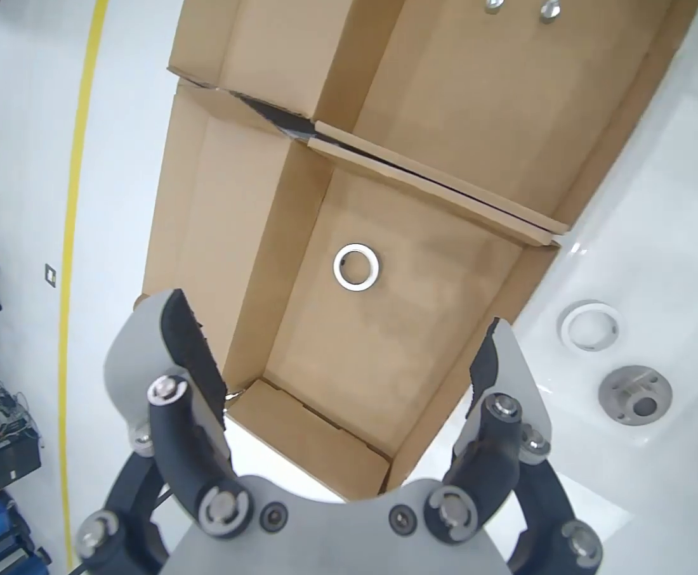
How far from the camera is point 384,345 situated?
0.34 metres

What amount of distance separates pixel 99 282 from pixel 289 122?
191.5 centimetres

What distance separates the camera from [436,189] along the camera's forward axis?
23.3cm

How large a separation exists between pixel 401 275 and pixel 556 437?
8.76 inches

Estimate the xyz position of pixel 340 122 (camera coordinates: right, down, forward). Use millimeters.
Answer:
(-8, -153, 287)

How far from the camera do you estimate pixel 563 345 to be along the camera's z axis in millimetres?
276

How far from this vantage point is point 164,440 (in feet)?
0.22

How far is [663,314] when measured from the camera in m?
0.24

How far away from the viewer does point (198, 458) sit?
0.07 m

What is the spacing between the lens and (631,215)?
244mm

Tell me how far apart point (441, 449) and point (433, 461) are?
22mm

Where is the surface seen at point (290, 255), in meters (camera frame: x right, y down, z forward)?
(-0.065, -0.036, 0.338)

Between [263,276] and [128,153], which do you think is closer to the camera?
[263,276]

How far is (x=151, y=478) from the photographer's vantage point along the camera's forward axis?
0.239 ft

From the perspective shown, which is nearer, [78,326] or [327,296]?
[327,296]

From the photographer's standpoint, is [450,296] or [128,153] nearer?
[450,296]

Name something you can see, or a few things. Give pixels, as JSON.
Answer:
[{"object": "silver ring", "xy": [356, 267]}]

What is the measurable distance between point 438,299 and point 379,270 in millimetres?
66
